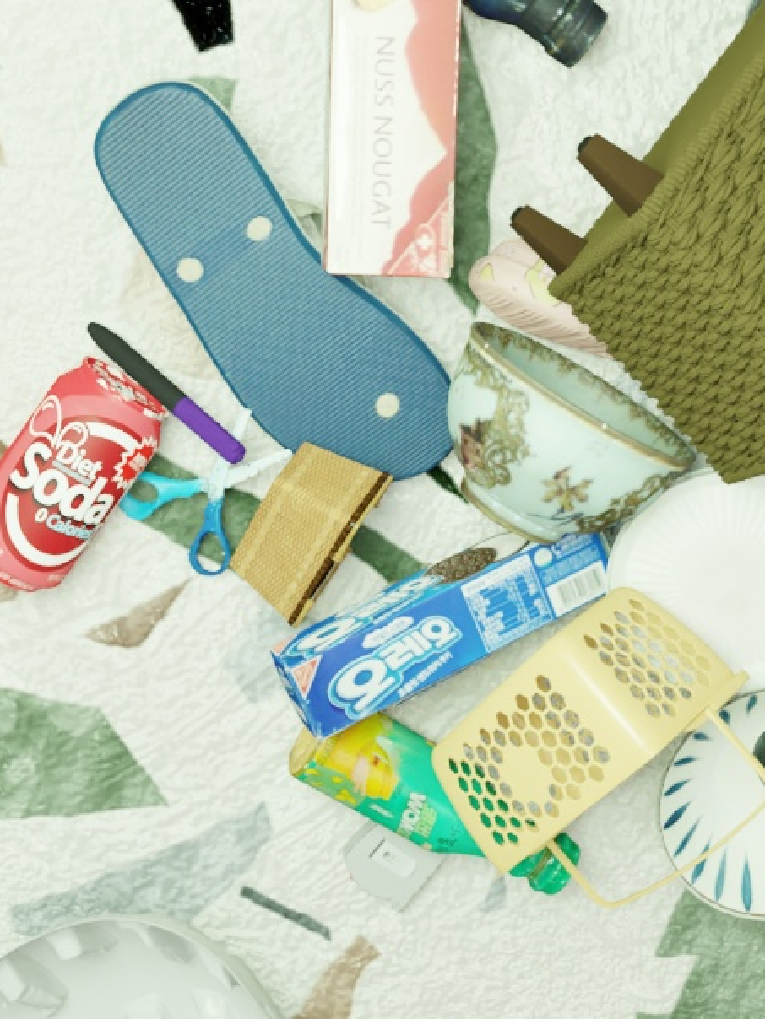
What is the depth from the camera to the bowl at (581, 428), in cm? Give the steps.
Edges: (470, 331), (693, 465)
Real size across the view ≈ 16.1 cm
Size in the image = sqrt((693 - 470)^2 + (465 - 331)^2) = 260 px
Focal length ≈ 1550 px
Distance = focal length * real size / size in the image = 1550 * 16.1 / 260 = 96.0 cm
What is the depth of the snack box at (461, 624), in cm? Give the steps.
Edges: (289, 696), (604, 538)
Real size across the view ≈ 23.0 cm
Size in the image = sqrt((604 - 289)^2 + (696 - 538)^2) = 352 px
Distance = focal length * real size / size in the image = 1550 * 23.0 / 352 = 101.3 cm
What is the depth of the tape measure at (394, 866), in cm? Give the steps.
Edges: (348, 842), (424, 885)
Real size across the view ≈ 6.3 cm
Size in the image = sqrt((424 - 348)^2 + (885 - 842)^2) = 87 px
Distance = focal length * real size / size in the image = 1550 * 6.3 / 87 = 112.2 cm
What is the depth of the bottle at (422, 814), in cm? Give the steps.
Edges: (303, 732), (569, 880)
Real size across the view ≈ 21.0 cm
Size in the image = sqrt((569 - 303)^2 + (880 - 732)^2) = 304 px
Distance = focal length * real size / size in the image = 1550 * 21.0 / 304 = 107.1 cm
